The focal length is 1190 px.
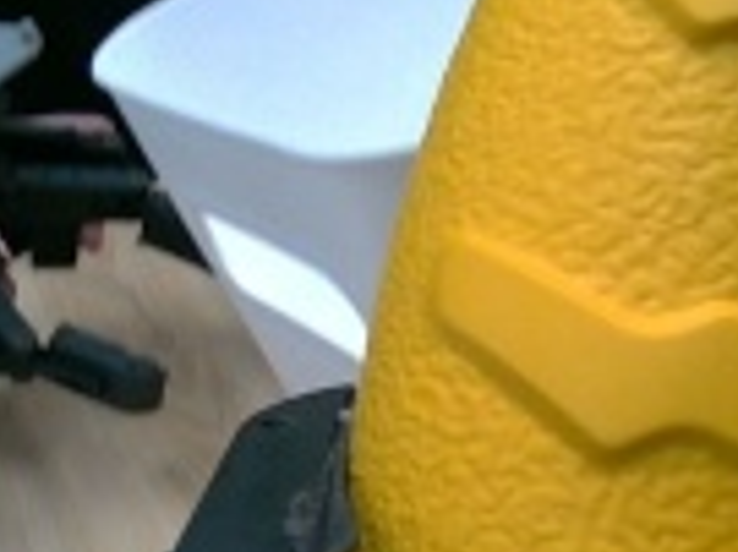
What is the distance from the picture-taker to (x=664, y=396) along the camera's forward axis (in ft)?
0.224

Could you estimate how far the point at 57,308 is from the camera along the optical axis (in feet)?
1.934

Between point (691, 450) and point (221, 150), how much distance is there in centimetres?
23.2

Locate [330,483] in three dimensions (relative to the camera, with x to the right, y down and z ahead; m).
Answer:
(-0.003, 0.015, 0.086)

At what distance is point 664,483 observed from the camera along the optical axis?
6.8cm

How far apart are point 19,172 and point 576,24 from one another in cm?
41.0

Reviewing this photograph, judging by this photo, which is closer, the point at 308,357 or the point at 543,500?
the point at 543,500

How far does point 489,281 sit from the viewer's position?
7.4cm

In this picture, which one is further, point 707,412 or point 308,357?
point 308,357

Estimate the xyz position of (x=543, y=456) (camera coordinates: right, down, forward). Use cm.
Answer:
(1.1, 1.1, 7.1)

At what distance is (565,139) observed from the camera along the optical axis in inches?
2.88

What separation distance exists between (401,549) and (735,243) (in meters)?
0.029

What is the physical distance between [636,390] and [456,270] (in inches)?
0.55

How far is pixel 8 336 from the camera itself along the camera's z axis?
1.340 feet

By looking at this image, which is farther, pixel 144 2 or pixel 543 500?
pixel 144 2

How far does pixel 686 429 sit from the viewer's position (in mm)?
68

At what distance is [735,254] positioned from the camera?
6.9cm
